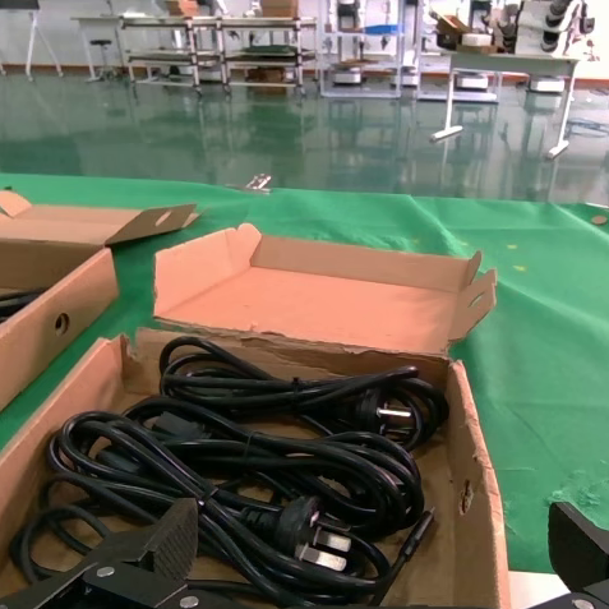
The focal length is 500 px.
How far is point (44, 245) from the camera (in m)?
0.470
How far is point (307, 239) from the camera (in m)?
0.589
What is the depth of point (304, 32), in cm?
480.9
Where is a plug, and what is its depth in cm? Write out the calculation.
Pixel: (294, 530)
Endpoints: (287, 552), (311, 497)
Size in the image = √((311 − 287)² + (552 − 497)²) = 60 px
Actual size ≈ 2.8 cm
Depth = focal length × actual size / size in the image = 500 × 2.8 / 60 = 23.3 cm
